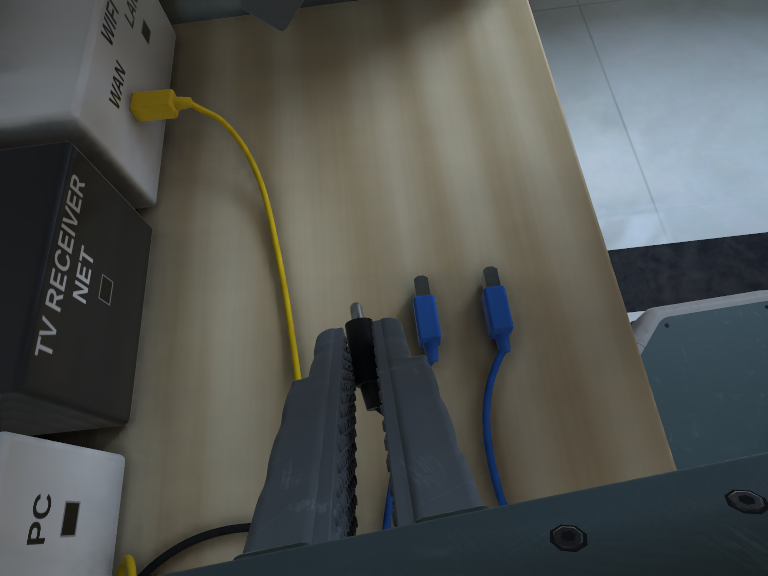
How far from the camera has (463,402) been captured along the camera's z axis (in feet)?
0.893

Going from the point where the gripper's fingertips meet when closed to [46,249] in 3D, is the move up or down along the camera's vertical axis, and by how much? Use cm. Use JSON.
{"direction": "up", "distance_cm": 4.3}

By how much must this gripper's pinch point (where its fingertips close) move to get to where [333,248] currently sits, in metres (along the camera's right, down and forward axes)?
(-0.024, -0.051, 0.111)

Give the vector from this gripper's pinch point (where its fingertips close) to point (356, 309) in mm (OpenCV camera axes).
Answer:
(-3, -17, 7)

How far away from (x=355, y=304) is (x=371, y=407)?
0.044 m

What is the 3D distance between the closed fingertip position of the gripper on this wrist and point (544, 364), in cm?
12.1

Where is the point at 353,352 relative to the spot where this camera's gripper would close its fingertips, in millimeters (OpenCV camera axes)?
(-4, 1, -2)

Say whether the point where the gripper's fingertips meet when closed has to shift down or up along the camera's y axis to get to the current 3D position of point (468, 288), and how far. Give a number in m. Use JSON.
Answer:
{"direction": "up", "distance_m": 0.025}

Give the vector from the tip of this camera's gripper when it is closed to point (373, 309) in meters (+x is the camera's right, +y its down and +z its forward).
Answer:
(0.002, -0.013, 0.092)

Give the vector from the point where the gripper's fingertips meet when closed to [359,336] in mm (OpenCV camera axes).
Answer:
(-2, -6, -1)

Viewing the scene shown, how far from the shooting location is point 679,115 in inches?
56.19

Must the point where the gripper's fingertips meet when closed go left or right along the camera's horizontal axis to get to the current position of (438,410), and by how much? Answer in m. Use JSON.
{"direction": "right", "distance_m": 0.022}

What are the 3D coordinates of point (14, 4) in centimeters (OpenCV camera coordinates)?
(-22.3, -17.1, 30.3)

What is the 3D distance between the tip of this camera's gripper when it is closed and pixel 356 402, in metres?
0.080

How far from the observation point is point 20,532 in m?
0.195

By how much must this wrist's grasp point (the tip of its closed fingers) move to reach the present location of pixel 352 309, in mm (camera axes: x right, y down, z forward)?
(-5, -17, 8)

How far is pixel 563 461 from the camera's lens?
0.256 meters

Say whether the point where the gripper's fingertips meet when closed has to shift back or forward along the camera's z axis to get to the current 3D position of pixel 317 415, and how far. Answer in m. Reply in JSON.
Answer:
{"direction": "back", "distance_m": 0.073}
